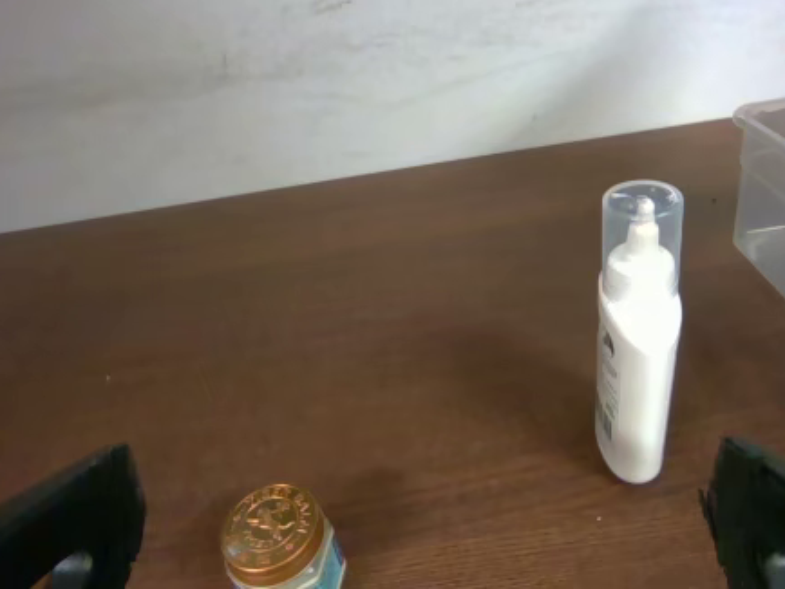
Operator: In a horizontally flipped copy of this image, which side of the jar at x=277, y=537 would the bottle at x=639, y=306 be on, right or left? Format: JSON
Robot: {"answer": "left"}
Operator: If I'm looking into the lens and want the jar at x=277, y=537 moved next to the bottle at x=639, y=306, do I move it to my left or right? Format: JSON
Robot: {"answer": "left"}
